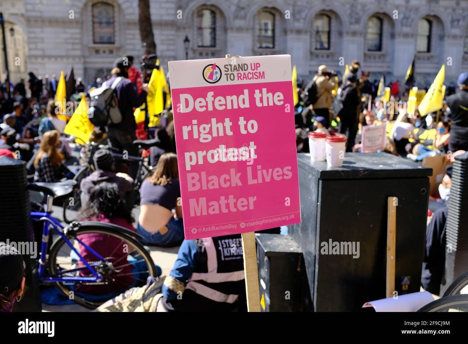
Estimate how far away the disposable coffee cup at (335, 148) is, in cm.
279.7
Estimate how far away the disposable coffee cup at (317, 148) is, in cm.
299.2
